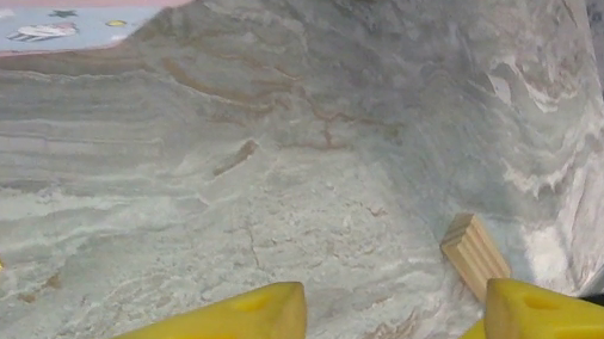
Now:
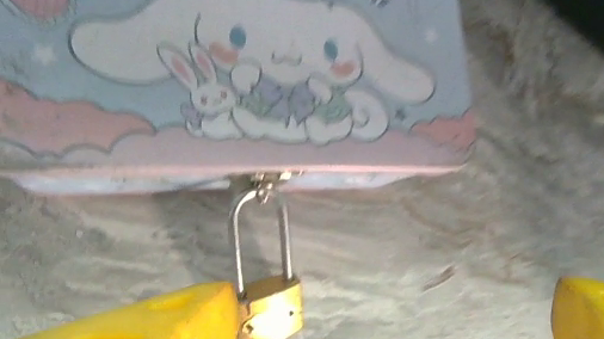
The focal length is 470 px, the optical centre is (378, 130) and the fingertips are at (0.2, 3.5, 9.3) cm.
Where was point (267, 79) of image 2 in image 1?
out of view
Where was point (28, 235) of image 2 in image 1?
out of view
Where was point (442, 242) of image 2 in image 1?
[233, 113]
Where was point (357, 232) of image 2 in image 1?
[91, 112]
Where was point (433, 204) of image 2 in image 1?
[215, 65]
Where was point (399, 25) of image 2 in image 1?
out of view
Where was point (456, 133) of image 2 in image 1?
out of view
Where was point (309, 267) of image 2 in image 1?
[8, 176]
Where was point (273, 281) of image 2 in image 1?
out of view
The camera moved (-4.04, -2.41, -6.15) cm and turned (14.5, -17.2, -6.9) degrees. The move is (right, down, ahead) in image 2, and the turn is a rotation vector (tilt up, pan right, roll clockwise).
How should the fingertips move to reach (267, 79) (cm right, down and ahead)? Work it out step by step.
Match in image 1: out of view, so can't triangulate
Estimated depth ~ 16.5 cm
Right of the camera = (x - centre x) * depth / focal length = (267 - 378) * 16.5 / 470 = -3.9 cm
Down from the camera = (y - centre y) * depth / focal length = (79 - 130) * 16.5 / 470 = -1.8 cm
Offset = (right, down, depth) - fingertips = (-3.9, -1.8, 16.5) - (0.2, 3.5, 9.3) = (-4.1, -5.3, 7.2) cm
Between the fingers? no
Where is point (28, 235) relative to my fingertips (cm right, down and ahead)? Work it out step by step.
Match in image 1: out of view, so can't triangulate
Estimated depth ~ 17.7 cm
Right of the camera ~ -13.4 cm
Down from the camera ~ 4.0 cm
Offset = (right, down, depth) - fingertips = (-13.4, 4.0, 17.7) - (0.2, 3.5, 9.3) = (-13.6, 0.5, 8.4) cm
Between the fingers? no
